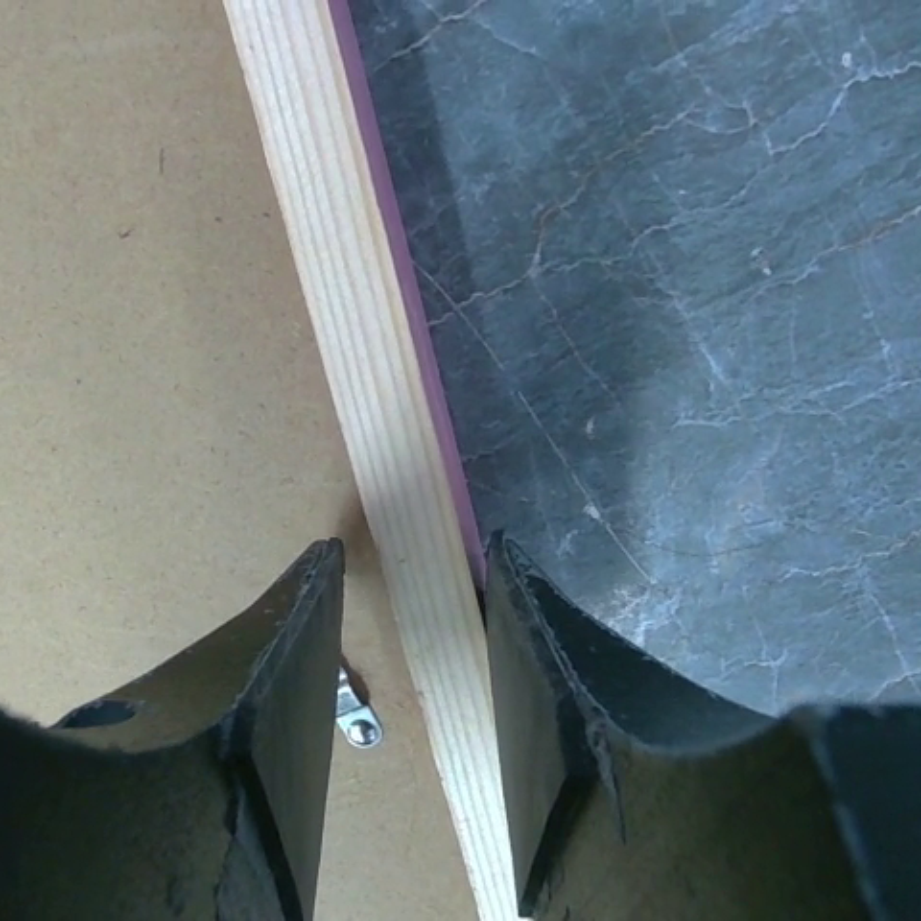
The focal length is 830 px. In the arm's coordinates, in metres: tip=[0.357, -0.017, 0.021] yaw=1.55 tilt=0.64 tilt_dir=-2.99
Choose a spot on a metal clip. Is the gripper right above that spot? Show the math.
Metal clip: at (355, 718)
Spot straight below the gripper: (420, 535)
Offset right in the image ≈ -0.014 m
Offset up in the image ≈ -0.043 m
Image right, in the arm's axes = (cos(yaw), sin(yaw)) = (cos(1.55), sin(1.55)) = (0.021, 1.000)
Image up, in the arm's axes = (-sin(yaw), cos(yaw)) = (-1.000, 0.021)
Move = offset right * image right + offset up * image up = -0.014 * (0.021, 1.000) + (-0.043) * (-1.000, 0.021) = (0.043, -0.015) m
New position = tip + move = (0.357, -0.017) + (0.043, -0.015) = (0.400, -0.032) m
Distance to move = sqrt(0.043^2 + (-0.015)^2) = 0.046 m
Lined up (within 0.02 m)? 0.046 >= 0.02, so no
